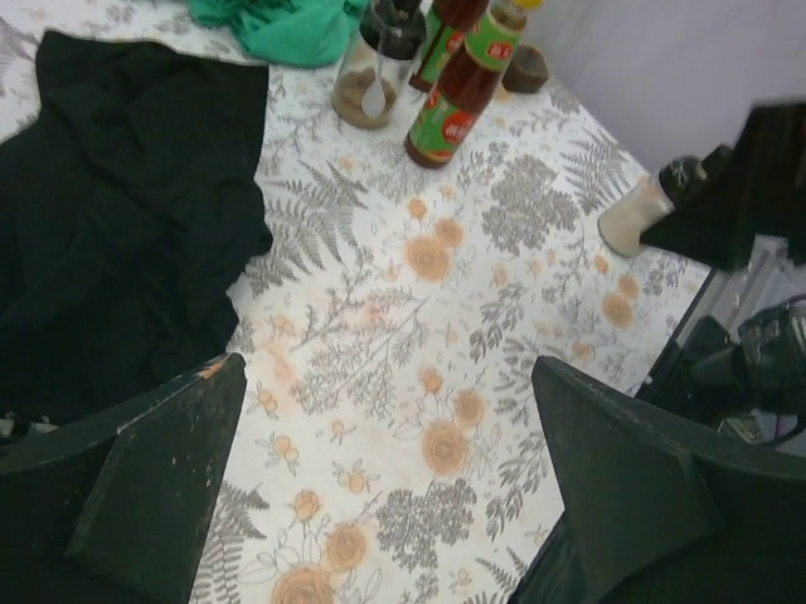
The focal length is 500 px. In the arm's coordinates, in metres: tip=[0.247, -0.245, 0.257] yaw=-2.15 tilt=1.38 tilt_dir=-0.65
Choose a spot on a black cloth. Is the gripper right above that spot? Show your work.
Black cloth: pixel (132, 223)
Going straight down, the gripper lands at: (271, 478)
Error right in the image ≈ -0.114 m
Error up in the image ≈ 0.136 m
Image right, in the arm's axes = (cos(yaw), sin(yaw)) = (cos(-2.15), sin(-2.15)) = (-0.547, -0.837)
Image up, in the arm's axes = (-sin(yaw), cos(yaw)) = (0.837, -0.547)
Move = error right · image right + error up · image up = -0.114 · (-0.547, -0.837) + 0.136 · (0.837, -0.547) = (0.176, 0.021) m
Target = tip + move = (0.247, -0.245) + (0.176, 0.021) = (0.423, -0.224) m
Length of the move = √(0.176² + 0.021²) = 0.177 m
Lined up (within 0.02 m)? 0.177 ≥ 0.02, so no
